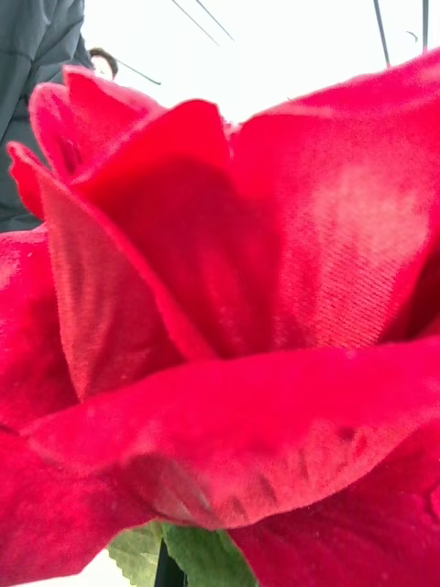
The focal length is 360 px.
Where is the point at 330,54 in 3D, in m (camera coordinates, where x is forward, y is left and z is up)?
(4.126, -1.304, 2.780)

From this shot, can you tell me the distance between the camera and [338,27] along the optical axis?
3745mm

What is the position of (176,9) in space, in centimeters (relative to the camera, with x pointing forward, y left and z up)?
(432.8, 50.5, 346.6)

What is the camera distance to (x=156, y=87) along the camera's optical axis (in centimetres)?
672.2

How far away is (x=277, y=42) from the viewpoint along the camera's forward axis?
4440 millimetres

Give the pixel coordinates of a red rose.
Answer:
(238,348)

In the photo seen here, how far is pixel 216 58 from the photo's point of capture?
17.373 ft

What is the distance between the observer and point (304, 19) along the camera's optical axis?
3.911m

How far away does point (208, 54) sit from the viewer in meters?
5.350

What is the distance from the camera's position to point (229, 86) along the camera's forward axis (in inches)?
209.51

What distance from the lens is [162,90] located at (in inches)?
261.85

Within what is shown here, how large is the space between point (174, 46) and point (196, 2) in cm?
90.3

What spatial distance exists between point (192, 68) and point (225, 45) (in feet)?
2.657
